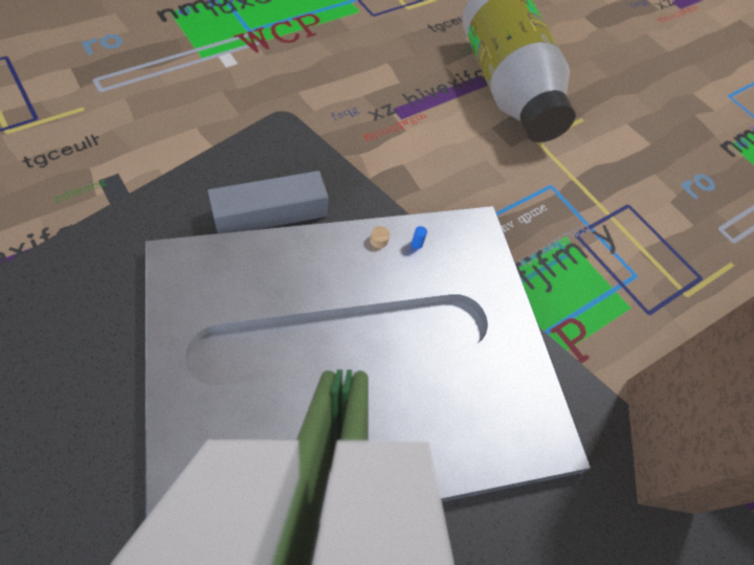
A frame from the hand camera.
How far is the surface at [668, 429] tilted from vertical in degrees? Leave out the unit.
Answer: 0
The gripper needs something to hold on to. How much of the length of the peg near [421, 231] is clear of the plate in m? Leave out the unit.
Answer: 0.012
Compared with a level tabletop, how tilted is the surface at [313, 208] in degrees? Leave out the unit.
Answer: 90
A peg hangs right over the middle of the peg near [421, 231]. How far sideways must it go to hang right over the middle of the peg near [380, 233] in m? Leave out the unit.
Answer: 0.020
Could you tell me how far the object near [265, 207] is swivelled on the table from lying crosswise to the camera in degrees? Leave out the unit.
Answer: 18
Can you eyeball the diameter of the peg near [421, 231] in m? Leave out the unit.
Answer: 0.007
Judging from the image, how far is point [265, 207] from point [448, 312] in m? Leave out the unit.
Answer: 0.109
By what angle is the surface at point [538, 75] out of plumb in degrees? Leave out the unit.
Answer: 57
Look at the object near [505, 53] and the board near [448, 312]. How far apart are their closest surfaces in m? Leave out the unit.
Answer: 0.057
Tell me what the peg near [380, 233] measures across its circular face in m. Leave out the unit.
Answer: 0.010
